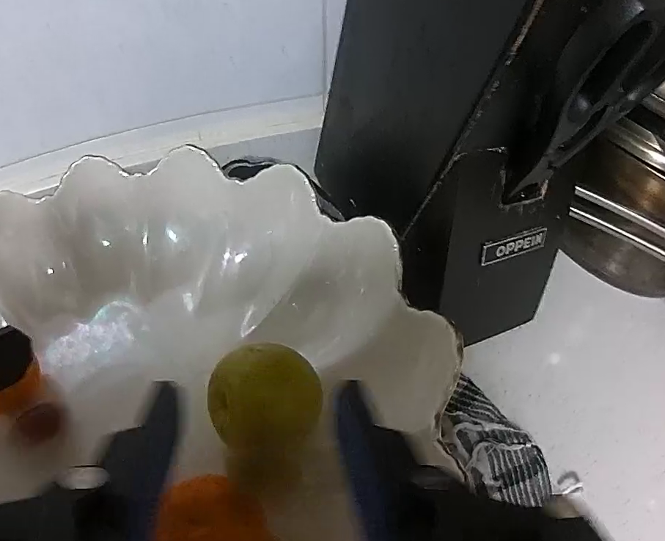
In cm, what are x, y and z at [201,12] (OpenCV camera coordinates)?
(-7.7, -16.4, 24.3)

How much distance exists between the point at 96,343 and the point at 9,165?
0.153 m

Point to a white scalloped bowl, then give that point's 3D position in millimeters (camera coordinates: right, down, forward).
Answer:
(178, 177), at (-86, -53, 241)

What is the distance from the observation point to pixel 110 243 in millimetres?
240

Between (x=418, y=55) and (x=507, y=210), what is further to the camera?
(x=507, y=210)

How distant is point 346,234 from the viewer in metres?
0.213

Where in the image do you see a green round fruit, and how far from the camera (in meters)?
(266,397), 0.167 meters

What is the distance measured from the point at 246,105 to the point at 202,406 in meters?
0.210

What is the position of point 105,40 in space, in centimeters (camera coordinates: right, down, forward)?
(-13.5, -14.5, 22.8)

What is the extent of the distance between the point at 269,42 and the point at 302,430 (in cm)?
24.3

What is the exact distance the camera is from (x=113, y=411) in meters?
0.197

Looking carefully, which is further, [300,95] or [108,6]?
[300,95]

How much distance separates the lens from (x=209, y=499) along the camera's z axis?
14.2cm

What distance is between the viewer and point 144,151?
11.14 inches

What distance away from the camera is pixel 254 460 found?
0.174m

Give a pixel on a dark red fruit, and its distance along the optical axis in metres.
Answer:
[42,423], 0.185 metres

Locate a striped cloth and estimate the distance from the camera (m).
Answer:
(493,448), 0.200 m

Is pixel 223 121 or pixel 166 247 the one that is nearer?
pixel 166 247

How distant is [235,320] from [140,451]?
0.156 meters

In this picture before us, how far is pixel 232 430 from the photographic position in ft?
0.554

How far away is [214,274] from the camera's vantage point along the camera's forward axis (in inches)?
9.61

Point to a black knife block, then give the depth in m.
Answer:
(457,96), 0.144 m
